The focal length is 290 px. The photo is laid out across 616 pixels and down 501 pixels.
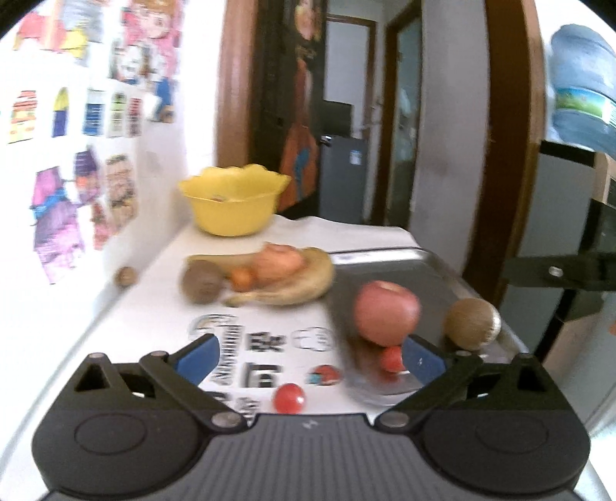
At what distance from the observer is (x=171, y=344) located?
262mm

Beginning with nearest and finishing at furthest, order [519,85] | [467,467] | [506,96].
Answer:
[467,467] → [519,85] → [506,96]

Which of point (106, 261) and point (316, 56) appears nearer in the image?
point (106, 261)

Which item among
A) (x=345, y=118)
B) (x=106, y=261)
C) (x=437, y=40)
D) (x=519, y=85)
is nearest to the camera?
(x=106, y=261)

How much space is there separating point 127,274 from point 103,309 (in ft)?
0.21

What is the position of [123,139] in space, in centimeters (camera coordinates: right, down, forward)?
(-26.7, -18.1, 31.2)

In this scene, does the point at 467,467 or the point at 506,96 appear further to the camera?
the point at 506,96

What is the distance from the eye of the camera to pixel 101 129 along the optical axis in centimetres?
25.0

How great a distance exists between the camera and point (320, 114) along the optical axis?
4.563 ft

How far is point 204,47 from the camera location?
1.596 feet

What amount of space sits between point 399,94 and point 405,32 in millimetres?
627

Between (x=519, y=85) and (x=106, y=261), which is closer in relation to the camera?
(x=106, y=261)

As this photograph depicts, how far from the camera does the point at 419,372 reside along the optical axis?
0.11m

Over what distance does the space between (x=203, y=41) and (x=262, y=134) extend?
14.03 inches

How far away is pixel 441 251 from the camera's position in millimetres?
1397

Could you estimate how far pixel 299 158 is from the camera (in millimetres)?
1178

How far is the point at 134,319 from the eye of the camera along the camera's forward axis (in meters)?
0.29

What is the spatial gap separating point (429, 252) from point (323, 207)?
1.59 meters

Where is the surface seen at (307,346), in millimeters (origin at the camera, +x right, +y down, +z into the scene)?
(-4, 80, 282)

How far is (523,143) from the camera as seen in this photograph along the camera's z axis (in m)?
0.67

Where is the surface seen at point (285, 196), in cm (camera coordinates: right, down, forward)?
(-10.2, -27.6, 109.0)

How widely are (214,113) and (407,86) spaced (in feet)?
7.15

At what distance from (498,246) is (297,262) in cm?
84.2
